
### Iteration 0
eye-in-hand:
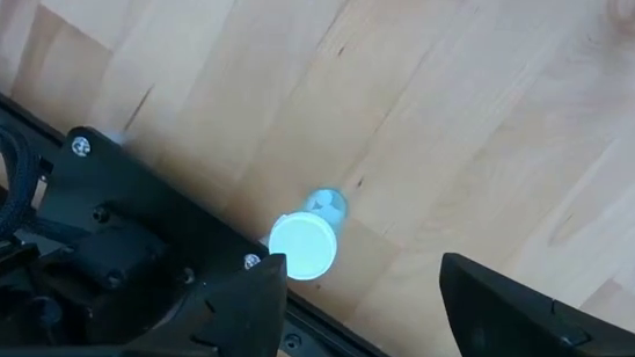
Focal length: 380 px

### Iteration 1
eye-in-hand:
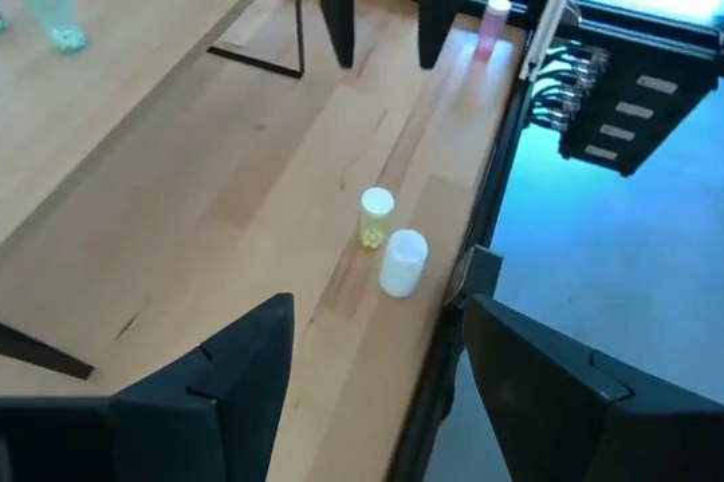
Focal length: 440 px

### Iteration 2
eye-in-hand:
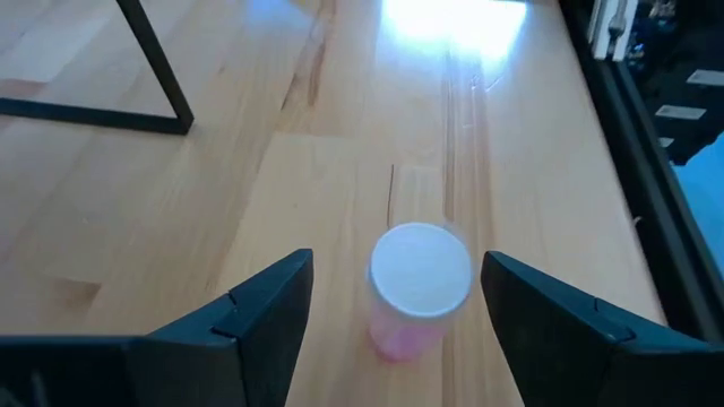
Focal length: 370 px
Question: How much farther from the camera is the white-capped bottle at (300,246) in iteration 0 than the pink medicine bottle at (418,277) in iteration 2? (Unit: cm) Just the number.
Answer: 5.4

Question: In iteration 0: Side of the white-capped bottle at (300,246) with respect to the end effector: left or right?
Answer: left

